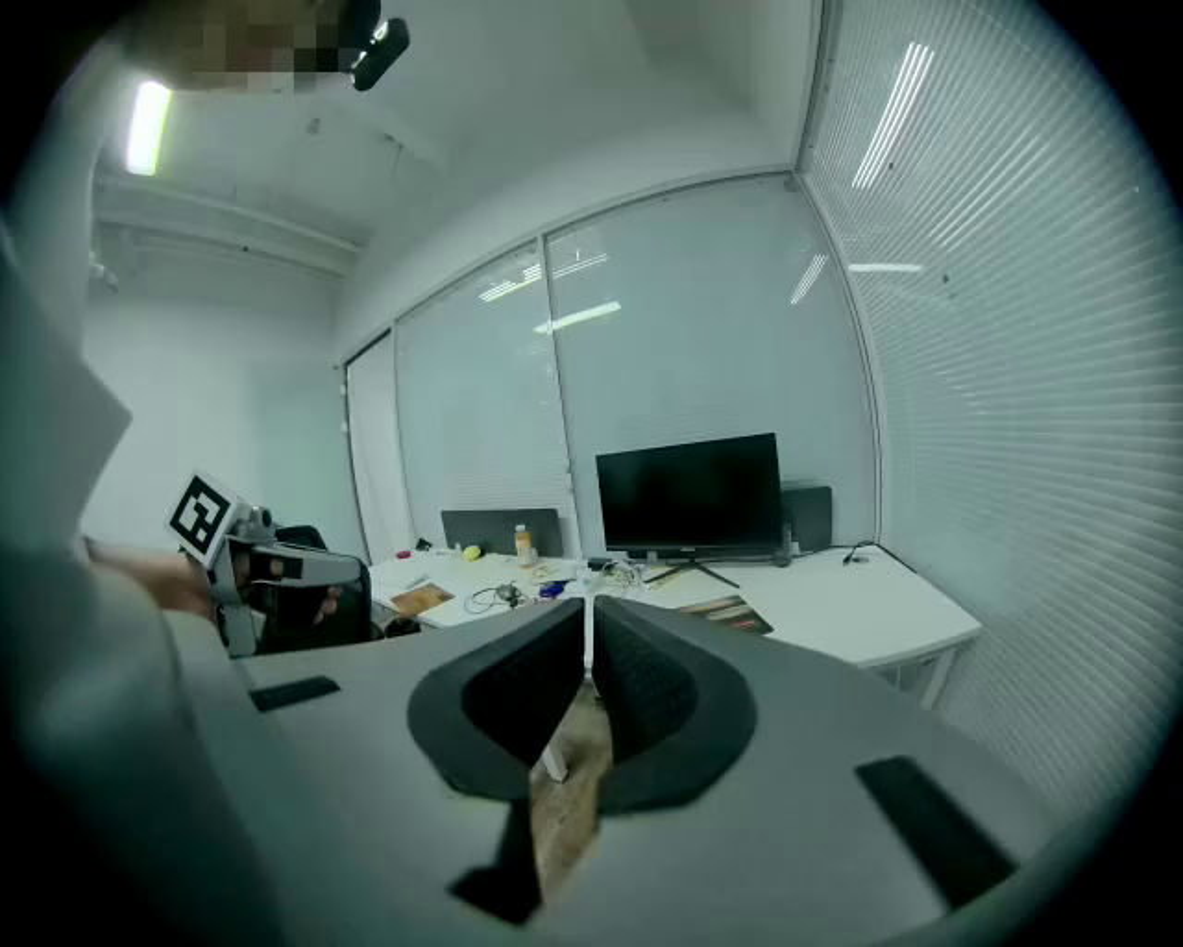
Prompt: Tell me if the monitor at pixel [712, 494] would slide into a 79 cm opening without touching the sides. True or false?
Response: true

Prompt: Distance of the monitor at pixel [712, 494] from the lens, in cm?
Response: 85.7

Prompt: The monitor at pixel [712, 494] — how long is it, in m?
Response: 0.592

